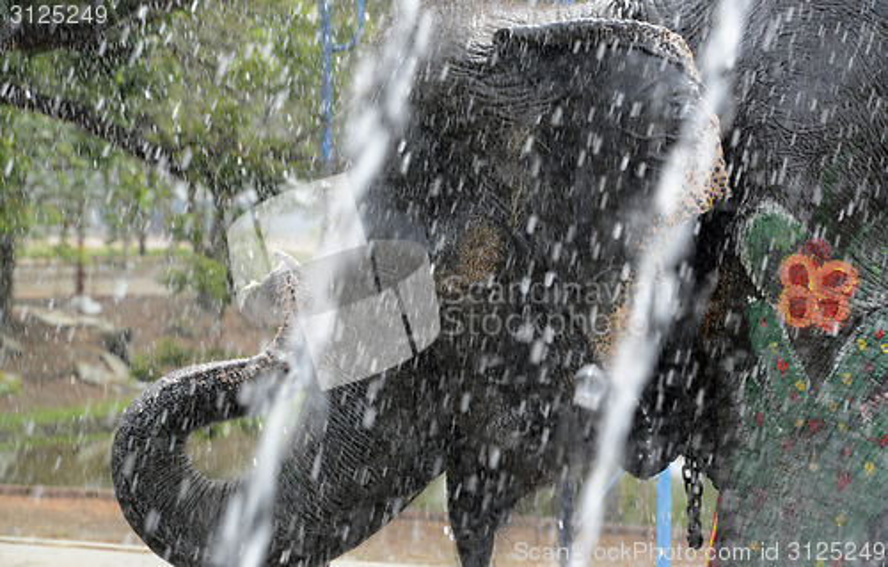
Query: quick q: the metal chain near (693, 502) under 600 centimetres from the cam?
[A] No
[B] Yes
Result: B
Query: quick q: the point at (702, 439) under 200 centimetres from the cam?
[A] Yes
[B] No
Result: B
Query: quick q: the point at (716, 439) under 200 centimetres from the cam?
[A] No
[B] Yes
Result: A
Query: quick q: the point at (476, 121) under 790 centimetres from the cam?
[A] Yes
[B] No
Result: A
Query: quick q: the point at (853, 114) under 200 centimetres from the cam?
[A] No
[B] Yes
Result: A
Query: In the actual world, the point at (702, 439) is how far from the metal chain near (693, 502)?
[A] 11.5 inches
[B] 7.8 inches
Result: B
